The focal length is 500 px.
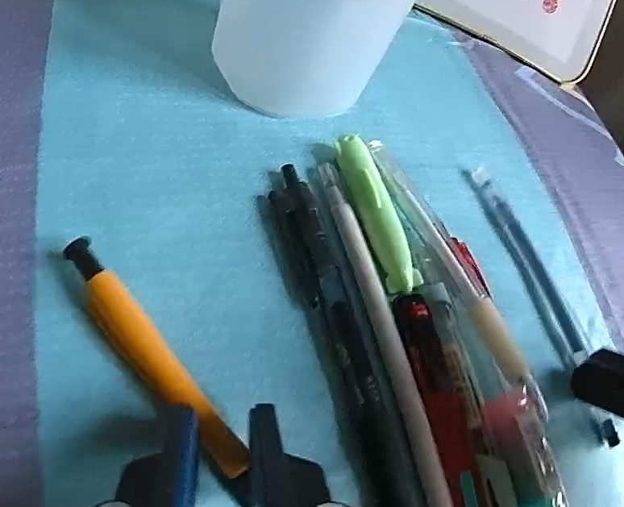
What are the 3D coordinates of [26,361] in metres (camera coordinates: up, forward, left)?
(-0.029, 0.117, 0.078)

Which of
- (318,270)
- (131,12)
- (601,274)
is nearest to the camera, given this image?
(318,270)

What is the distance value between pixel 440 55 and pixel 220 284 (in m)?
0.23

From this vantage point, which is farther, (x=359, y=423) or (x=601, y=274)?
(x=601, y=274)

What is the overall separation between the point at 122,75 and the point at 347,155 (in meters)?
0.10

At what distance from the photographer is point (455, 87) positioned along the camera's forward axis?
0.28 m

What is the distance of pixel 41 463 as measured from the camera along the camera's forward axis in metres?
0.10

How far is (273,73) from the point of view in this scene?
0.19 metres

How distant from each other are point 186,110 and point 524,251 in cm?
16.4

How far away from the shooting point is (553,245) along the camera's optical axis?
234 millimetres

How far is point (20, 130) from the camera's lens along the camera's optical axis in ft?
0.51

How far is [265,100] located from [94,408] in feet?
0.45

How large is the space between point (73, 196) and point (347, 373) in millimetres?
106

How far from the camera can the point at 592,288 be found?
0.23m

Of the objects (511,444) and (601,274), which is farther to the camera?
(601,274)

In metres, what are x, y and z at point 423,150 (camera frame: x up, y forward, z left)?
(0.049, 0.230, -0.054)

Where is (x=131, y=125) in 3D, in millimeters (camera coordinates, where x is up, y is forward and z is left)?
(50, 174, 67)

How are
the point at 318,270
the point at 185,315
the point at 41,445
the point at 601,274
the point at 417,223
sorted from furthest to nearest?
the point at 601,274, the point at 417,223, the point at 318,270, the point at 185,315, the point at 41,445

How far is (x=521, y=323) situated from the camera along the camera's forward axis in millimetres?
195

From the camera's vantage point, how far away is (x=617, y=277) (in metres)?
0.25

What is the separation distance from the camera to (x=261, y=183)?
7.13 inches

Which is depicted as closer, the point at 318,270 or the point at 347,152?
the point at 318,270

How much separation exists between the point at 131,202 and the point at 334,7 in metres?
0.10
